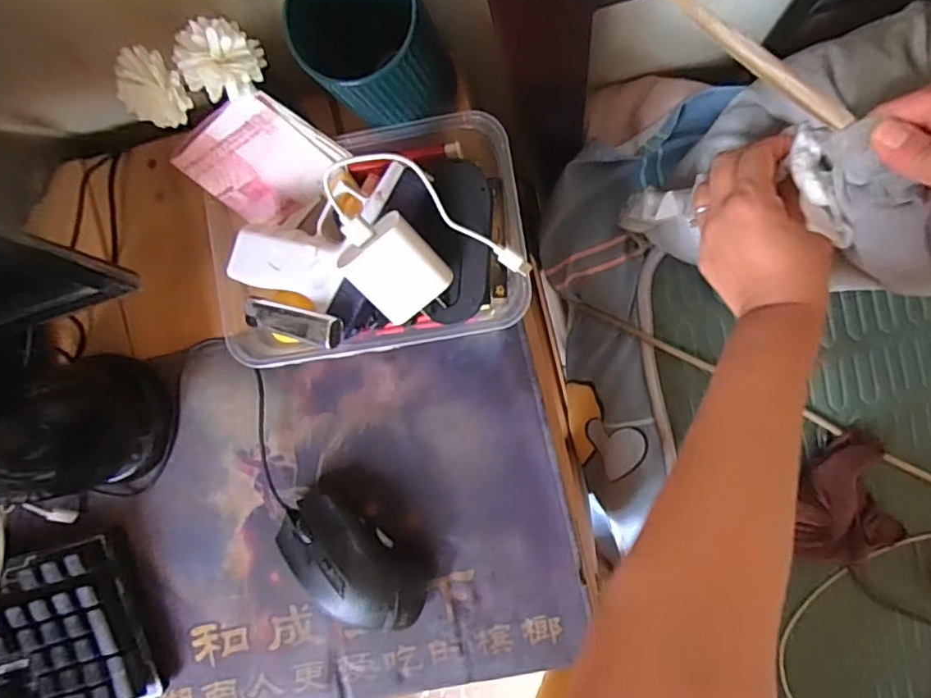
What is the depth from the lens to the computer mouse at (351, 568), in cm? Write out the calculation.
Edges: (288, 510), (414, 623)
Actual size across the view ≈ 12.1 cm
Size in the image = √((414 − 288)² + (623 − 510)²) = 169 px
Focal length ≈ 590 px
Depth = focal length × actual size ÷ size in the image = 590 × 12.1 ÷ 169 = 42.2 cm
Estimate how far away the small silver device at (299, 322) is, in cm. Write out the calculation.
Edges: (245, 311), (341, 334)
Actual size across the view ≈ 6.5 cm
Size in the image = √((341 − 245)² + (334 − 311)²) = 99 px
Depth = focal length × actual size ÷ size in the image = 590 × 6.5 ÷ 99 = 38.7 cm
